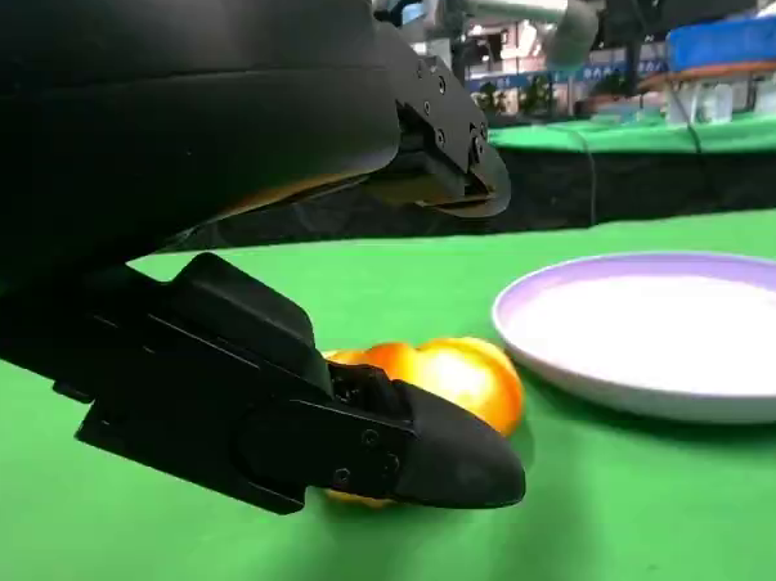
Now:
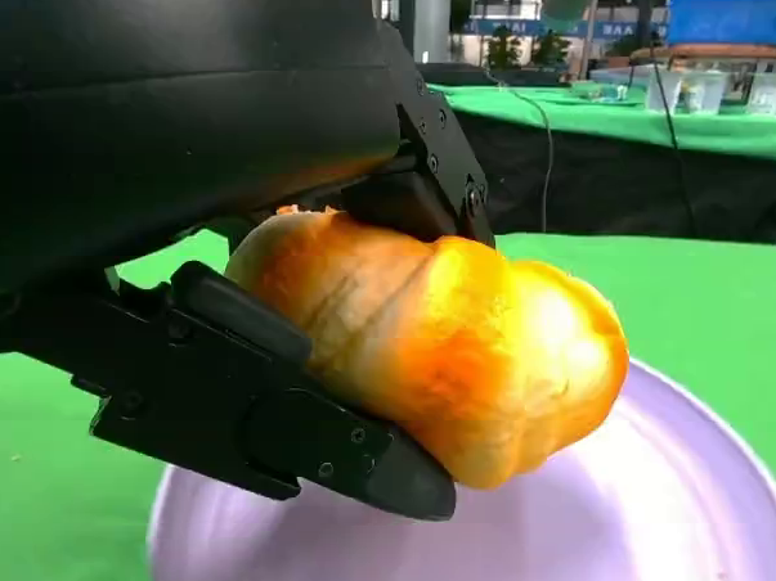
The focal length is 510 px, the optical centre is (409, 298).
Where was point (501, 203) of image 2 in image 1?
[553, 220]
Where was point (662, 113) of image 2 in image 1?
[684, 126]
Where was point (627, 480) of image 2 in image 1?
[772, 318]
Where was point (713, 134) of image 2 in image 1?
[731, 137]
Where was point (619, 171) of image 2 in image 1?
[654, 179]
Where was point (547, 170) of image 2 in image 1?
[591, 187]
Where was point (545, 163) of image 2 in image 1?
[588, 181]
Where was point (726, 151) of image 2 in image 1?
[745, 149]
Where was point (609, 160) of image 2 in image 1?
[644, 171]
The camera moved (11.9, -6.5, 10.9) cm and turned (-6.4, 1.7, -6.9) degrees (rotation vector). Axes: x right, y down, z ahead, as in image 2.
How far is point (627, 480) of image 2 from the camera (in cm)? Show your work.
Same point in image 1: (772, 318)
Lens distortion: small
Without the rotation = (772, 318) rotated by (6.4, -1.7, 6.9) degrees = (747, 303)
Parallax in y = 303 − 480 = -177 px
Pixels from centre = 303 − 298 = 5 px
Depth = (focal length × move down − pixels from centre × move ahead) ÷ parallax = (510 × (-6.5) − 5 × 10.9) ÷ (-177) = (-3315 − 54.5) ÷ (-177) = -3369.5 ÷ (-177) = 19.0 cm
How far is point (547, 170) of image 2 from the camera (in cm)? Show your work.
Same point in image 1: (591, 187)
Lens distortion: small
Without the rotation = (591, 187) rotated by (6.4, -1.7, 6.9) degrees = (595, 150)
Parallax in x = 595 − 547 = 48 px
Pixels from centre = 595 − 409 = 186 px
Depth = (focal length × move right − pixels from centre × move ahead) ÷ parallax = (510 × 11.9 − 186 × 10.9) ÷ 48 = (6069 − 2027.4) ÷ 48 = 4041.6 ÷ 48 = 84.2 cm
